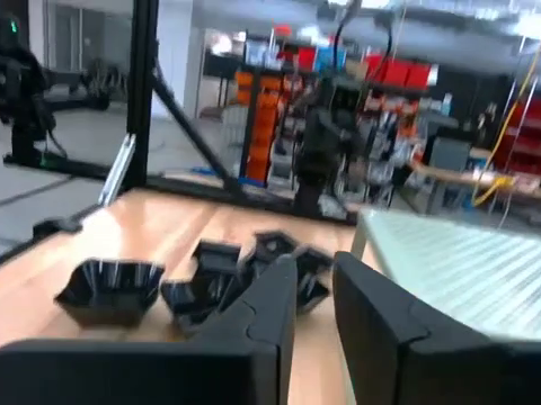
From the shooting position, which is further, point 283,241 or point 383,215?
point 283,241

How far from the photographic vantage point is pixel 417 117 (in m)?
2.418

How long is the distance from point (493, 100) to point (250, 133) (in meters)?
2.377

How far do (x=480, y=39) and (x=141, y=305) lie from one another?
13.648 feet

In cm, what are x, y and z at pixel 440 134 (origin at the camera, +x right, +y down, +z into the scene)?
(109.9, -44.1, 235.9)

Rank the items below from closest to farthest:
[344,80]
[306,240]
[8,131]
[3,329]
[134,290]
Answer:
[3,329] < [134,290] < [344,80] < [306,240] < [8,131]

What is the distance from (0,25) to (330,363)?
73.4 cm

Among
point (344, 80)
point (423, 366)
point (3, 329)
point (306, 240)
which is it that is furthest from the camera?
point (306, 240)

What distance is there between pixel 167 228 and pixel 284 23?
3442mm

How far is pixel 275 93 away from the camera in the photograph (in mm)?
2666

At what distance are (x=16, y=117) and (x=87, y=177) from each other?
0.560 feet

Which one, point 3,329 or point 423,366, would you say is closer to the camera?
point 423,366

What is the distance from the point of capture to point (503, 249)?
341 millimetres

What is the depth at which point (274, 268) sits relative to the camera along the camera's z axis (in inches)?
3.64

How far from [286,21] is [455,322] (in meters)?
3.887

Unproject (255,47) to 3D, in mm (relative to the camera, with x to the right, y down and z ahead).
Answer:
(-115, -1171, 2768)

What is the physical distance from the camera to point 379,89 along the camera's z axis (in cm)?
234.2

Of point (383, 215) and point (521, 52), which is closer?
point (383, 215)

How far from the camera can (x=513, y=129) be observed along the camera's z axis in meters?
3.290

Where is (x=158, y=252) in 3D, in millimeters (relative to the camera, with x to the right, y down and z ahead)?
(-158, 71, 516)

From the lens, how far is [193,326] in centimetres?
35.0

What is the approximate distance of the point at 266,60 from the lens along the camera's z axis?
273.2 cm

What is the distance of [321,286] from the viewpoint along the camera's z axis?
17.34 inches
